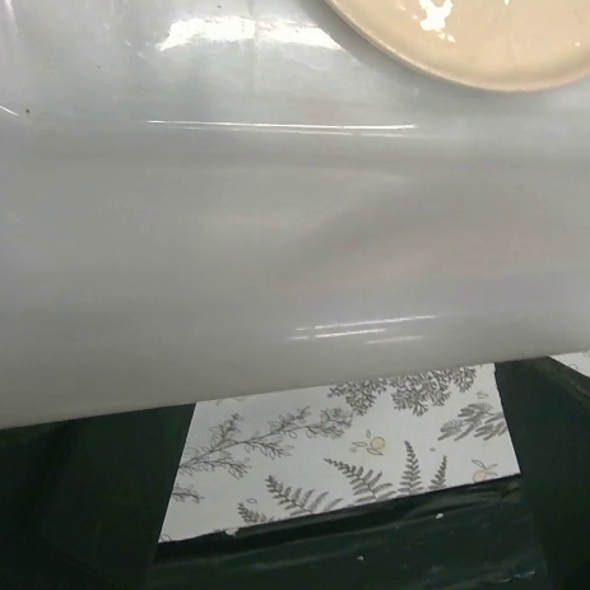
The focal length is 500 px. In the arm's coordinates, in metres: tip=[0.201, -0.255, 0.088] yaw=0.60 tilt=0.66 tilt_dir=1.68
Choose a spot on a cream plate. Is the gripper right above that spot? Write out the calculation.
Cream plate: pixel (505, 35)
Where the gripper would land: (293, 284)
Error right in the picture: about 0.082 m
Error up in the picture: about 0.098 m
Picture right, in the arm's axes = (cos(yaw), sin(yaw)) = (cos(0.60), sin(0.60)) = (0.825, 0.565)
Picture up, in the arm's axes = (-sin(yaw), cos(yaw)) = (-0.565, 0.825)
Move = error right * picture right + error up * picture up = 0.082 * (0.825, 0.565) + 0.098 * (-0.565, 0.825) = (0.012, 0.127) m
Target = tip + move = (0.201, -0.255) + (0.012, 0.127) = (0.213, -0.128) m
Distance to move = sqrt(0.012^2 + 0.127^2) = 0.128 m
Lined up (within 0.02 m)? 0.128 >= 0.02, so no
